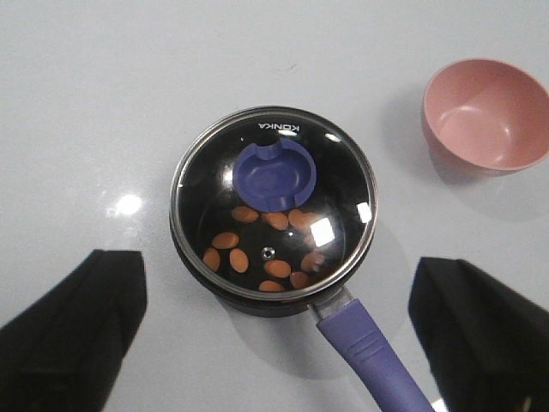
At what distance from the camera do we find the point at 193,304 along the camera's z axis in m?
0.392

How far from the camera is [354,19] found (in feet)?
1.767

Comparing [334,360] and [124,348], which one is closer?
[124,348]

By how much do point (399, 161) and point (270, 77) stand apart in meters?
0.179

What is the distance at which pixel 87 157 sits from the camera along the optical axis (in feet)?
1.494

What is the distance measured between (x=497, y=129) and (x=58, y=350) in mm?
481

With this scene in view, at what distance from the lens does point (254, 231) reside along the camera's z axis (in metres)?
0.396

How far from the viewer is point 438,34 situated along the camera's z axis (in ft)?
1.732

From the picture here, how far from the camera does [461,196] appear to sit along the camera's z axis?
1.436ft

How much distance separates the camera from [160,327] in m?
0.384

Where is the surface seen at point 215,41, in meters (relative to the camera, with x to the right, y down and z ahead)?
(-0.074, -0.180, 0.523)

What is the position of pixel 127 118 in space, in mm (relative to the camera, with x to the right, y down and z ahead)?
(-167, -78, 476)

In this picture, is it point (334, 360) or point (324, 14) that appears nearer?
point (334, 360)

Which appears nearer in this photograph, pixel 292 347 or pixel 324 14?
pixel 292 347

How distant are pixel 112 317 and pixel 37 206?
40.6 centimetres

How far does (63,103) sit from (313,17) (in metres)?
0.319

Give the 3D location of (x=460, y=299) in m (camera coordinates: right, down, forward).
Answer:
(0.038, 0.023, 0.087)

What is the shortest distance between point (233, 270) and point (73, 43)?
0.355 metres

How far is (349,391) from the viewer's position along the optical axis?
36.3 centimetres

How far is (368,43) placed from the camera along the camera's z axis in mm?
522

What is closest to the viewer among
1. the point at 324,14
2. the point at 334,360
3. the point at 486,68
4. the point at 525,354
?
the point at 525,354

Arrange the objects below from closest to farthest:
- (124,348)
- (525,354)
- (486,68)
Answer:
(525,354) → (124,348) → (486,68)

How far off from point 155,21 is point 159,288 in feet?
1.107
